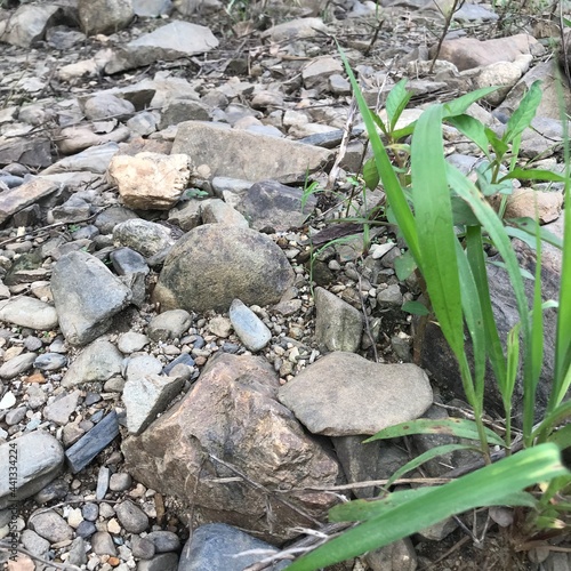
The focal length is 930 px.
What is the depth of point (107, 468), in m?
0.865
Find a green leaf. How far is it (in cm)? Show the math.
Location: (436, 428)
Edge pixels: (363, 441), (503, 440)
Size in the image = sqrt((503 - 363)**2 + (441 - 440)**2) = 140 px
True size ~ 11.0 cm
Distance from the camera = focal length * true size / size in the image = 930 * 11.0 / 140 = 73.1 cm
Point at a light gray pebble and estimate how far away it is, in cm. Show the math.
Location: (50, 527)
Edge pixels: (30, 519), (72, 536)
Size in the image = sqrt((72 - 30)**2 + (536 - 519)**2) = 45 px
True size ~ 4.0 cm
Distance from the camera = focal length * true size / size in the image = 930 * 4.0 / 45 = 82.7 cm
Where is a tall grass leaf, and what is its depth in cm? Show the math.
Location: (436, 226)
Edge pixels: (425, 112), (459, 359)
Size in the image = sqrt((459 - 425)**2 + (359 - 112)**2) = 249 px
True size ~ 18.3 cm
Distance from the camera = focal length * true size / size in the image = 930 * 18.3 / 249 = 68.3 cm
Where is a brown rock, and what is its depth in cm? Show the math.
Location: (241, 450)
Edge pixels: (163, 416), (332, 500)
Size in the image = sqrt((332 - 163)**2 + (500 - 416)**2) = 189 px
True size ~ 16.7 cm
Distance from the camera = focal length * true size / size in the image = 930 * 16.7 / 189 = 82.2 cm
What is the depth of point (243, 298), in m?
0.960
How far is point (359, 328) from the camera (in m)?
0.902
